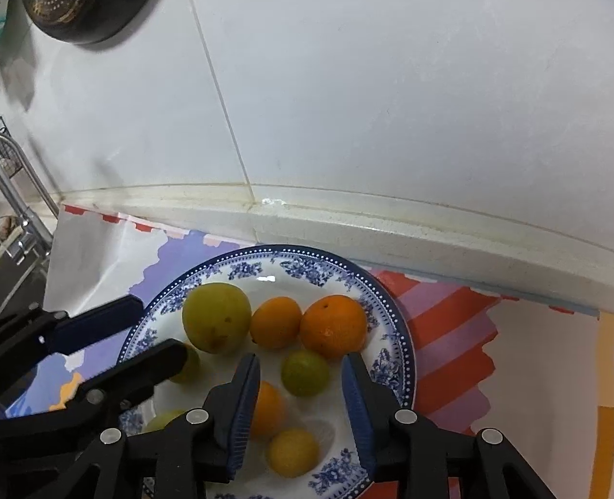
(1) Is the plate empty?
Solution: No, there are several fruits on the plate.
(2) Kindly provide the distance between the larger orange seen at <333, 325> and the blue-patterned plate seen at <392, 329>. [millimetres] Roughly is fine. Answer in JSON.
Solution: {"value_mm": 42}
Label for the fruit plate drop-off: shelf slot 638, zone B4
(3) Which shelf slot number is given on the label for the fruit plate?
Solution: Shelf slot 638
(4) The little yellow fruit seen at <294, 452>: less than 66 mm from camera? Answer in JSON.
Solution: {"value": false}
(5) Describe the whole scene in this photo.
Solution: A white plate with a blue floral rim holds several round green, orange and yellowish fruits, with black gripper fingers reaching over it. The plate rests on a colorful patterned covering in front of a pale tiled wall. Part of a metal faucet and sink shows at the left edge.
